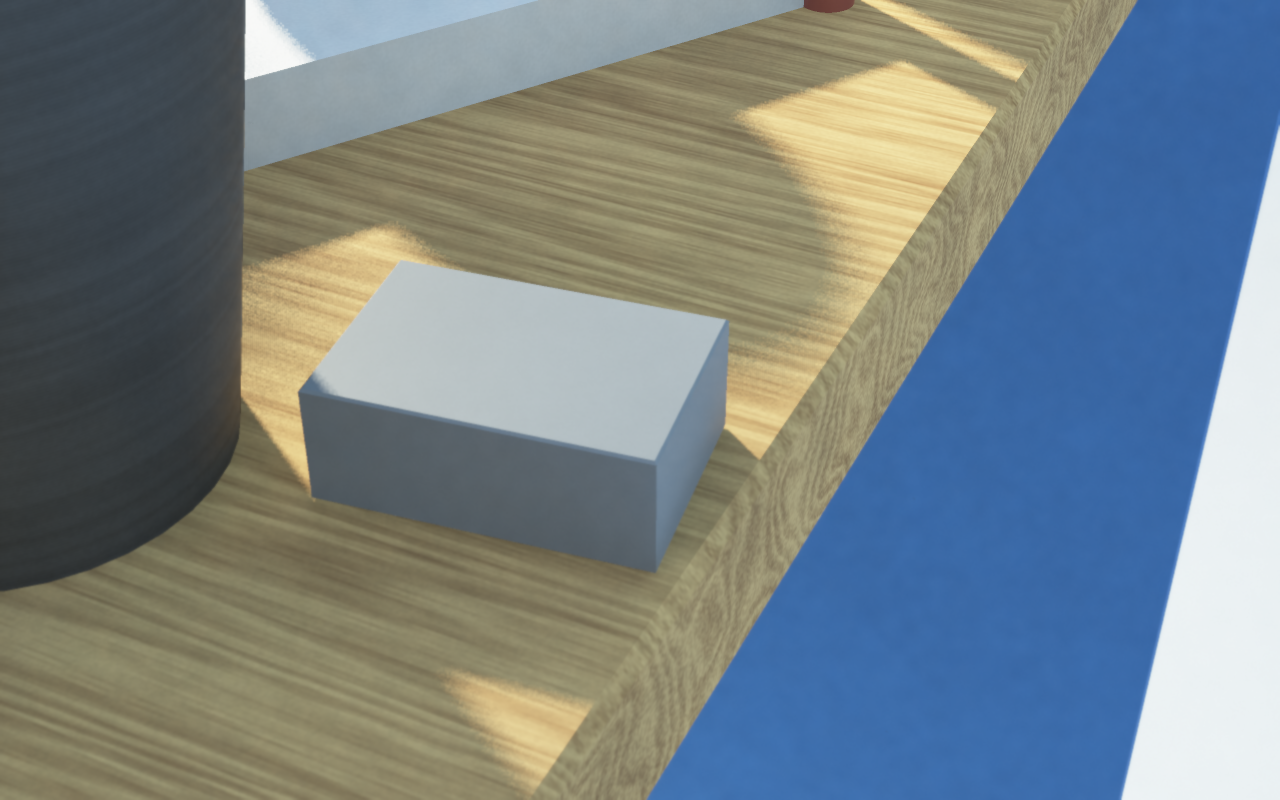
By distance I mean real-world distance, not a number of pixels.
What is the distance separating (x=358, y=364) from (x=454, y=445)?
1.9 centimetres

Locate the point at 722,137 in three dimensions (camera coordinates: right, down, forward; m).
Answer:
(0.015, -0.048, 0.342)

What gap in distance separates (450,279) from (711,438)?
44 mm

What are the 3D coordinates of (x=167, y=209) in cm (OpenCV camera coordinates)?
(-5.6, -2.3, 22.4)

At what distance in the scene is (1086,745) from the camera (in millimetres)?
1071

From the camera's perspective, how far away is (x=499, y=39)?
0.35 metres

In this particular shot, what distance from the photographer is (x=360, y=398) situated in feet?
0.81

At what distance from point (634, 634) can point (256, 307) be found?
0.311 ft

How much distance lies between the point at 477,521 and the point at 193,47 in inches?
2.91

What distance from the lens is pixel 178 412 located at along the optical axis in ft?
0.80

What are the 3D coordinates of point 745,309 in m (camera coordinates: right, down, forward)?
(0.017, -0.014, 0.298)

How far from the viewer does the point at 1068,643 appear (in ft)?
3.39

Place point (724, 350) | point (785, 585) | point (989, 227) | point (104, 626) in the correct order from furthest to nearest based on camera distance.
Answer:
1. point (785, 585)
2. point (989, 227)
3. point (724, 350)
4. point (104, 626)

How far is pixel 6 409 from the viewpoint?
225 millimetres

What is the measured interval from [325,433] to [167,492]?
0.02 metres

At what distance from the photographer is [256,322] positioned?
0.29m

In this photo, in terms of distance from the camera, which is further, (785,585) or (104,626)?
(785,585)

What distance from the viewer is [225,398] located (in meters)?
0.26

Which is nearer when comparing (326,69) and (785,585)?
(326,69)

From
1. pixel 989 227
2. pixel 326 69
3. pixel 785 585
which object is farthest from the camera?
pixel 785 585

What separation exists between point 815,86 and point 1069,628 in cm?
72.4

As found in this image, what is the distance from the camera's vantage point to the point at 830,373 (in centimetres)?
28.6
